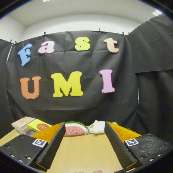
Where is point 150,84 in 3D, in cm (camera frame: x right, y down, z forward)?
(73.3, -3.1, 70.7)

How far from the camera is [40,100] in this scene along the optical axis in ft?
2.83

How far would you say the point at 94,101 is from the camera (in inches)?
35.72

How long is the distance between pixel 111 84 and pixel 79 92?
0.39 m

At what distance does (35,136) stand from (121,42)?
133.1 centimetres

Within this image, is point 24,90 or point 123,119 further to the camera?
point 123,119

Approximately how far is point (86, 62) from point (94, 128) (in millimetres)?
797

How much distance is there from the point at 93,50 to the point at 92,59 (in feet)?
0.46

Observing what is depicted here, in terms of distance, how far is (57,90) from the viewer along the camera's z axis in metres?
0.89

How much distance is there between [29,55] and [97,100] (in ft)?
3.73

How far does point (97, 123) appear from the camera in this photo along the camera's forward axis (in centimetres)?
64.3

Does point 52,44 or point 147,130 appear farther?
point 52,44

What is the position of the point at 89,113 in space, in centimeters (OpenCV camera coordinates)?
(3.4, 36.7, 91.4)

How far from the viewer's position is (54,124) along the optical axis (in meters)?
0.86

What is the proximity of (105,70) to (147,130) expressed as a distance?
1.03m

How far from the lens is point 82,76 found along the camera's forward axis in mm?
911

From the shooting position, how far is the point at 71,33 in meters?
0.88

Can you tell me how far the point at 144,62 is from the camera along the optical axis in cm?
73.9

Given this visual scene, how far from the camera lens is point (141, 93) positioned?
0.89 metres

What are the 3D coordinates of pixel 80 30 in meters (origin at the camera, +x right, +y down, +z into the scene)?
(-0.079, -0.916, 0.893)
